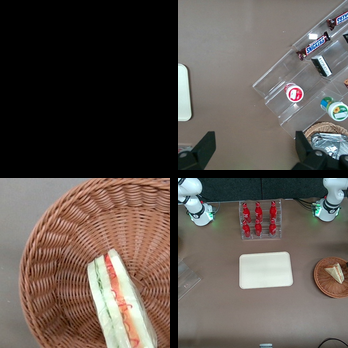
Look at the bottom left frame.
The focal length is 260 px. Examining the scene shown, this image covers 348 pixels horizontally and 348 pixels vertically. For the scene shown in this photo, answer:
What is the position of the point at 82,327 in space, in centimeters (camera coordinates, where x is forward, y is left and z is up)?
(38.9, 0.4, -9.8)

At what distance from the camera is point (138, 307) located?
0.953 ft

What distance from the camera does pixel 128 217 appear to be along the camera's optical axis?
354 millimetres

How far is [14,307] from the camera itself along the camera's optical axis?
16.23 inches

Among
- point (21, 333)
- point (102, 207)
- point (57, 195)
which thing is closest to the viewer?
point (102, 207)

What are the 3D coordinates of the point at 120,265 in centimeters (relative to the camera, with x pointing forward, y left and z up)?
(32.6, -4.5, -0.3)

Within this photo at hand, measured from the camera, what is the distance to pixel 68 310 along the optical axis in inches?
15.28

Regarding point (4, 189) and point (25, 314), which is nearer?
point (25, 314)

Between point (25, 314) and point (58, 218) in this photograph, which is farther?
point (25, 314)

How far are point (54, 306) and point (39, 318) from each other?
0.032m

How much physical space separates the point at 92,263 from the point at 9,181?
0.163 m

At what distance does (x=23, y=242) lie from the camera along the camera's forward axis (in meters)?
0.393

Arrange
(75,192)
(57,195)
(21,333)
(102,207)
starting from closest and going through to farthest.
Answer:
1. (75,192)
2. (102,207)
3. (57,195)
4. (21,333)

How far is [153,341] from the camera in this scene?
10.93 inches

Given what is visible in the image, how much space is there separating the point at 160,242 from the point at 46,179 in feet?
0.581

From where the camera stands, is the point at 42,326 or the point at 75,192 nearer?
the point at 75,192

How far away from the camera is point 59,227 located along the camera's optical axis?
343 mm

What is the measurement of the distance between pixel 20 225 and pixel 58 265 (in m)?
0.080

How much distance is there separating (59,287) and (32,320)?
0.064 metres

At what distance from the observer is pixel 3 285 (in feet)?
1.343

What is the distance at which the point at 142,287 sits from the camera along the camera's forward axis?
0.361 m

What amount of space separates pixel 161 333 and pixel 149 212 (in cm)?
17.5

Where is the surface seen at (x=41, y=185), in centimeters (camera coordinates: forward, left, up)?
(37.7, 5.9, 10.4)
